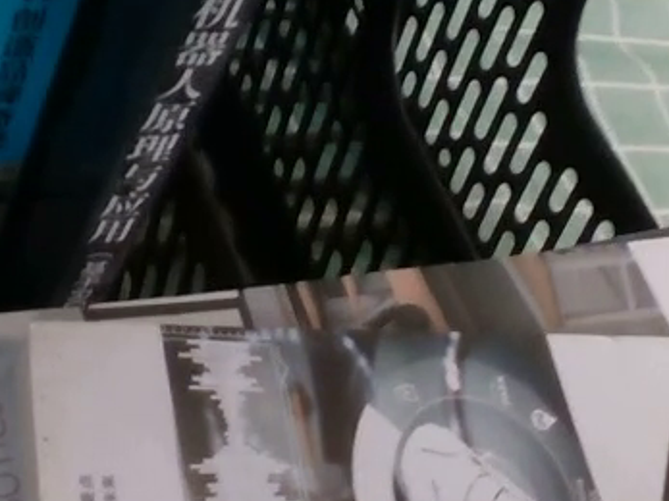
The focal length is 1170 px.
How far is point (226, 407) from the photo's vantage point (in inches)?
9.81

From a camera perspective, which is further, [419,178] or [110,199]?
[419,178]

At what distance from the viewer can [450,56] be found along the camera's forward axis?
0.44 metres

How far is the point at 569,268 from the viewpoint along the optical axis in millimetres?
330

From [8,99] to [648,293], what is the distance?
0.615 feet

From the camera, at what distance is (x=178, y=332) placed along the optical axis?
25.6 cm

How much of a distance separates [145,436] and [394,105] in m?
0.21

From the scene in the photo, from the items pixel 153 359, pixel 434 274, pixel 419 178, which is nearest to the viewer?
pixel 153 359

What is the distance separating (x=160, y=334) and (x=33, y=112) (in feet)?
0.18

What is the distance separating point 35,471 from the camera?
0.753 ft

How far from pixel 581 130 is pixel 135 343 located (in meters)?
0.21

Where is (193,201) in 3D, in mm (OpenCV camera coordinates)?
(-39, -14, 326)

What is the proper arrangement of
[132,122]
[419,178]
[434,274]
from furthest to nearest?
1. [419,178]
2. [434,274]
3. [132,122]

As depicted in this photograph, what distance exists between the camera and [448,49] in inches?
17.40

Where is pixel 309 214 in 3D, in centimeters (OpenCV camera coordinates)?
(-0.9, -1.3, 42.5)

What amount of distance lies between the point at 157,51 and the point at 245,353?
8.4 cm

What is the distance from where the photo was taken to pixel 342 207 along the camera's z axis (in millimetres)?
419

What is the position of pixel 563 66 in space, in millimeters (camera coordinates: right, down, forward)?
(80, -65, 410)

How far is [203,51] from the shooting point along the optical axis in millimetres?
196

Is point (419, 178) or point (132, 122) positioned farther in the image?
point (419, 178)

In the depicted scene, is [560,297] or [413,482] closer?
[413,482]

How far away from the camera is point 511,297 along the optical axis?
1.021ft

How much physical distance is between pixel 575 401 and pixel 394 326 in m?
0.05
